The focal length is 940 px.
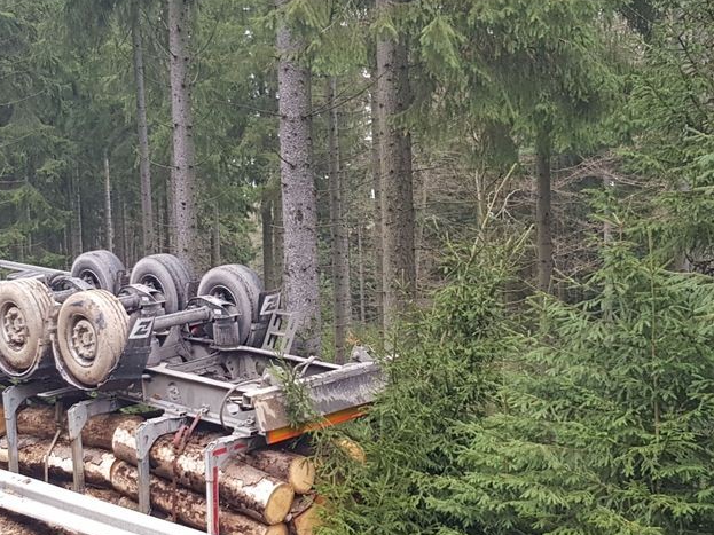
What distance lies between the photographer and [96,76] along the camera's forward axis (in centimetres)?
2474

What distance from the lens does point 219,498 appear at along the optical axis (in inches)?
265

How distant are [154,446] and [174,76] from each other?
377 inches

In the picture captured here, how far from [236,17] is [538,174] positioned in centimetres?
1146

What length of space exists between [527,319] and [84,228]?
2754 cm

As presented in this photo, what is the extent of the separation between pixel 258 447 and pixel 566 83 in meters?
5.07

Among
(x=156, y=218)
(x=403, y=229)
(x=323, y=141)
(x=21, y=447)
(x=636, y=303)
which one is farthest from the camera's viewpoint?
(x=156, y=218)

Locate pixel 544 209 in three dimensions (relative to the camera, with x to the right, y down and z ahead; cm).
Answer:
(239, -74, 1207)

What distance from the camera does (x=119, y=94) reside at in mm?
23959

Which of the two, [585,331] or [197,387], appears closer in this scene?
[585,331]

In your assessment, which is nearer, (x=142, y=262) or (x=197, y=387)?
(x=197, y=387)

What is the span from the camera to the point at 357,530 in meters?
6.09

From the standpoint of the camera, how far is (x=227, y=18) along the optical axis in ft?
69.3

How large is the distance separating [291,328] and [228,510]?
213 cm

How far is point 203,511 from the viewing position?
7010mm

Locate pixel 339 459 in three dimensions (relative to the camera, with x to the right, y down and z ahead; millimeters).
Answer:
(-119, 1316, 6425)

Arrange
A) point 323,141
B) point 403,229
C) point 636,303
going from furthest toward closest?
point 323,141
point 403,229
point 636,303

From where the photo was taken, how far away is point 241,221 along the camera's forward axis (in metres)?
28.6

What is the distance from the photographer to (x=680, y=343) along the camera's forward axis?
522 cm

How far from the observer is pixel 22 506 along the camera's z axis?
661 centimetres

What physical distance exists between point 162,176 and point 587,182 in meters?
11.6

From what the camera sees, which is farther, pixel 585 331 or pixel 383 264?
pixel 383 264

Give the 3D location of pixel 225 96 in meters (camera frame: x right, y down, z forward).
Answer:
(-2.78, -3.60, 19.93)
